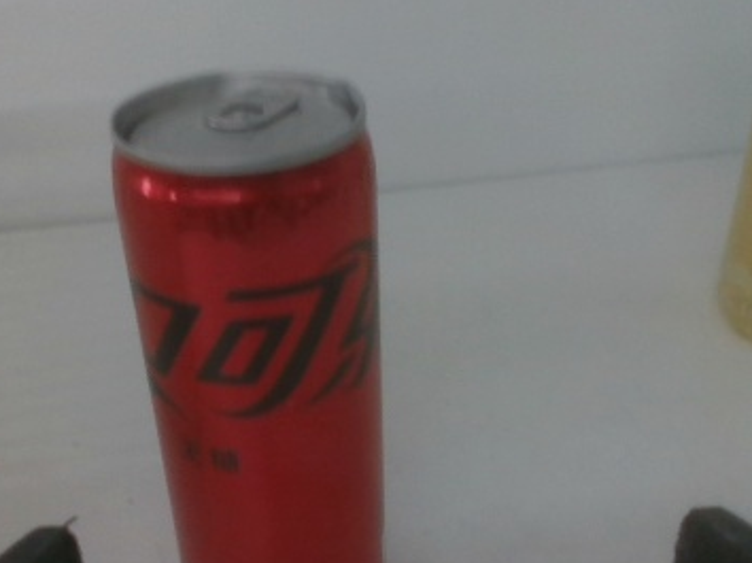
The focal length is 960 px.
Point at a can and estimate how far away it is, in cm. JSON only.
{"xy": [253, 366], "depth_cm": 19.1}
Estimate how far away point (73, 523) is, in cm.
30.6
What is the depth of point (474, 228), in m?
0.475
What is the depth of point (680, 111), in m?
0.537
